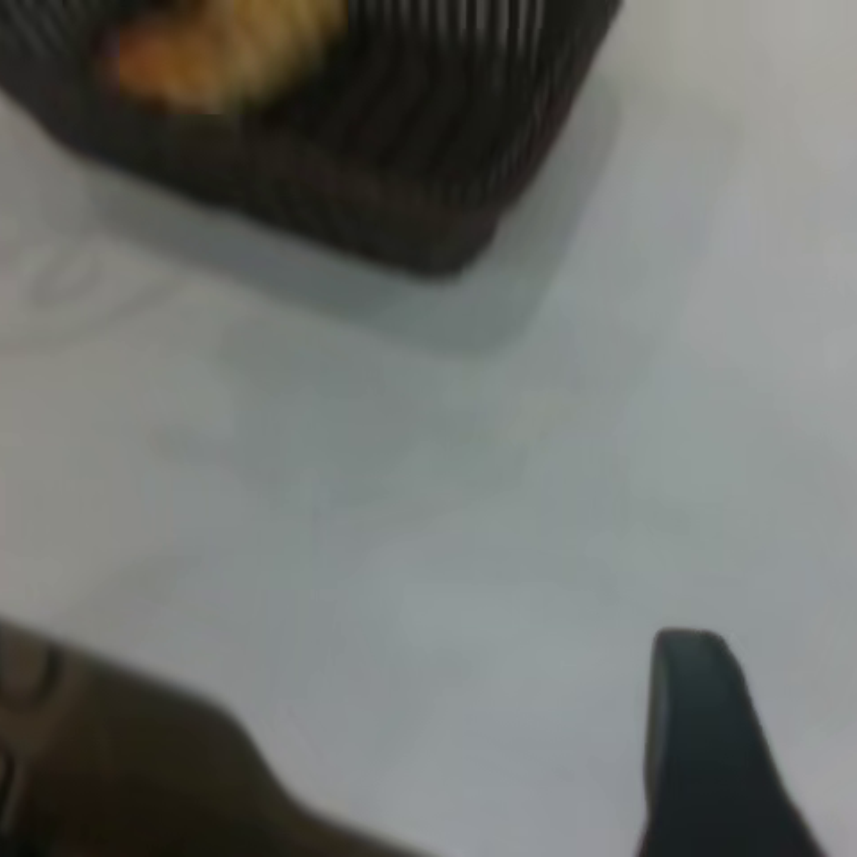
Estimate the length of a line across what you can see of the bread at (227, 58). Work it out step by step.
Actual size ≈ 10.7 cm
Opposite edges: (104, 58), (320, 58)
Size in pixels = 320 − 104 = 216 px
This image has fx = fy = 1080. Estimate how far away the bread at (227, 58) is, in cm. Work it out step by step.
Depth = focal length × actual size / size in pixels = 1080 × 10.7 / 216 = 53.5 cm
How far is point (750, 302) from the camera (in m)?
0.523
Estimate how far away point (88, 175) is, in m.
0.565
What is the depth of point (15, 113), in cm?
58.7
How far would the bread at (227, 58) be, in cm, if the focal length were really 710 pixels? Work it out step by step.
Depth = focal length × actual size / size in pixels = 710 × 10.7 / 216 = 35.2 cm
